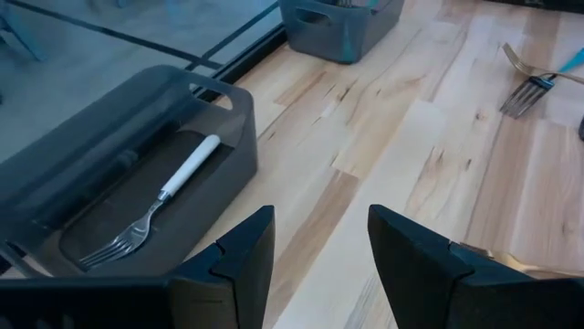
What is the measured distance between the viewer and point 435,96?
365 mm

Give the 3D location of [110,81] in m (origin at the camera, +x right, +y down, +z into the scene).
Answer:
(-1.222, -0.567, 1.946)

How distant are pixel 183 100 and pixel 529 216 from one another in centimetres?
35.0

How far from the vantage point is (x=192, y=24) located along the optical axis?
2.37 metres

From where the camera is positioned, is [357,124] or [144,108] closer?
[144,108]

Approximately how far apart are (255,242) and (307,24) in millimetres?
397

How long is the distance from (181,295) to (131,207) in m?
0.29

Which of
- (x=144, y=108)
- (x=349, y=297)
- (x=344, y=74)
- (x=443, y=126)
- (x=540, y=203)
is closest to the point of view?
(x=349, y=297)

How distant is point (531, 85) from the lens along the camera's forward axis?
0.34 meters

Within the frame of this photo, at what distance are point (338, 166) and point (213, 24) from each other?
7.966ft

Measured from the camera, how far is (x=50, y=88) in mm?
1956

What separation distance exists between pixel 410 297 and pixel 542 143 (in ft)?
1.08

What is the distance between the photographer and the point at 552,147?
0.986 ft

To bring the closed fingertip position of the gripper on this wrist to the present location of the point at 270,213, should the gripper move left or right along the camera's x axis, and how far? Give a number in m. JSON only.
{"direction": "left", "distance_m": 0.018}

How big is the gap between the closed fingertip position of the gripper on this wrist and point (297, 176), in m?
0.19

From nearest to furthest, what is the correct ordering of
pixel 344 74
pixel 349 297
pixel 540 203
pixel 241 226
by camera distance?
pixel 241 226
pixel 349 297
pixel 540 203
pixel 344 74

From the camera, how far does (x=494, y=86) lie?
0.37 meters

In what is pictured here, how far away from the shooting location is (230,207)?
283mm

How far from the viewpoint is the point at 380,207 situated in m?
0.10

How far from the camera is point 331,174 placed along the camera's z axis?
0.30 meters

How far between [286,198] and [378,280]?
0.11 m

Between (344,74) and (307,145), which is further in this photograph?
(344,74)

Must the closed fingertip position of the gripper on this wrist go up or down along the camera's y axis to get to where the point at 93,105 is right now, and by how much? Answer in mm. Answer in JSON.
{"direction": "up", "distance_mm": 75}

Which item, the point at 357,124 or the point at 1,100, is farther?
the point at 1,100

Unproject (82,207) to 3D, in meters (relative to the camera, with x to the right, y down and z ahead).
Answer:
(-0.208, 0.040, 0.287)

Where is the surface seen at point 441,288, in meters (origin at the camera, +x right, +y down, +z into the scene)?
(0.031, 0.026, 0.063)

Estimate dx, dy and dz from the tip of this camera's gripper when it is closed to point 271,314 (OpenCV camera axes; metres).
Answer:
(-0.028, 0.091, 0.111)
